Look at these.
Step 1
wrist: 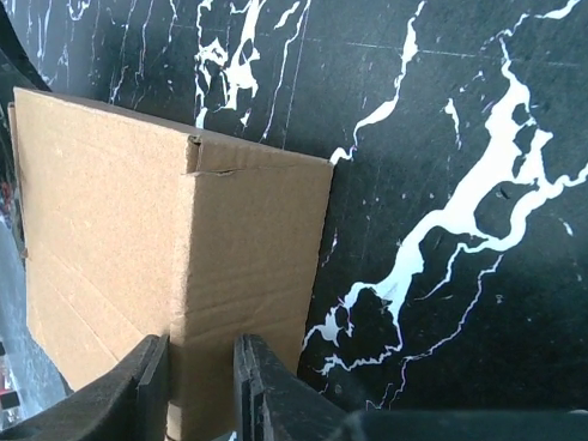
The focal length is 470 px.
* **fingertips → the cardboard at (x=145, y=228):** 40 millimeters
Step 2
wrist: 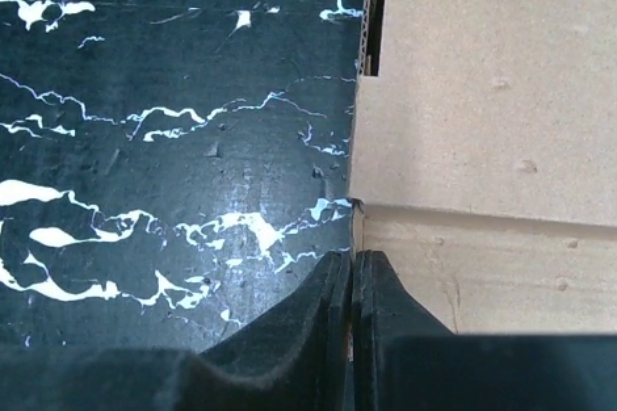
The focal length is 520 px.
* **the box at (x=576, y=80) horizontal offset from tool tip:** Right 57 millimeters
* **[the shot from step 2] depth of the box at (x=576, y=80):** 126 millimeters
